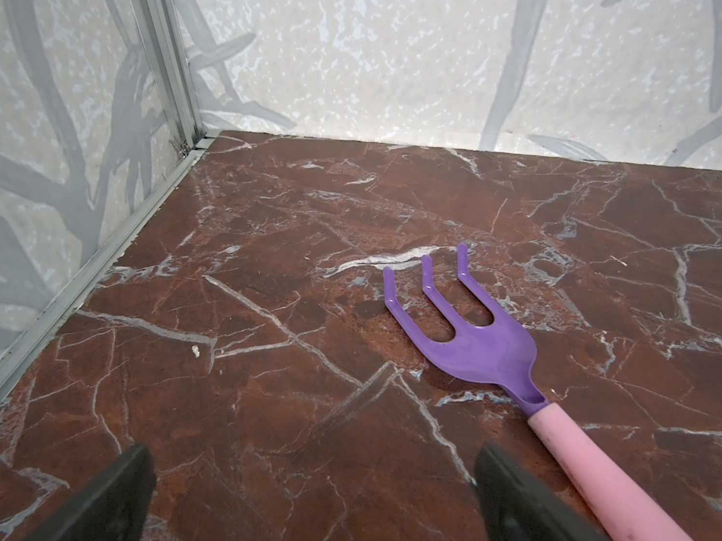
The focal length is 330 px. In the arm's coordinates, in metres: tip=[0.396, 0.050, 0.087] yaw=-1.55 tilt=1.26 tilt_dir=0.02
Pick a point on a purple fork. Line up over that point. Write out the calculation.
Purple fork: pixel (489, 354)
Going straight down, the gripper lands at: (313, 528)
Offset right in the image ≈ 0.106 m
Offset up in the image ≈ 0.075 m
Image right, in the arm's axes = (cos(yaw), sin(yaw)) = (cos(-1.55), sin(-1.55)) = (0.021, -1.000)
Image up, in the arm's axes = (-sin(yaw), cos(yaw)) = (1.000, 0.021)
Move = offset right × image right + offset up × image up = 0.106 × (0.021, -1.000) + 0.075 × (1.000, 0.021) = (0.077, -0.104) m
Target = tip + move = (0.396, 0.050) + (0.077, -0.104) = (0.473, -0.054) m
Distance to move = √(0.077² + (-0.104)²) = 0.129 m
Lined up already (within 0.02 m)? 0.129 ≥ 0.02, so no
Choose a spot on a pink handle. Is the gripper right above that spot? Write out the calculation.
Pink handle: pixel (638, 524)
Going straight down, the gripper lands at: (313, 528)
Offset right in the image ≈ 0.133 m
Offset up in the image ≈ -0.005 m
Image right, in the arm's axes = (cos(yaw), sin(yaw)) = (cos(-1.55), sin(-1.55)) = (0.021, -1.000)
Image up, in the arm's axes = (-sin(yaw), cos(yaw)) = (1.000, 0.021)
Move = offset right × image right + offset up × image up = 0.133 × (0.021, -1.000) + (-0.005) × (1.000, 0.021) = (-0.002, -0.133) m
Target = tip + move = (0.396, 0.050) + (-0.002, -0.133) = (0.394, -0.083) m
Distance to move = √((-0.002)² + (-0.133)²) = 0.133 m
Lined up (within 0.02 m)? 0.133 ≥ 0.02, so no
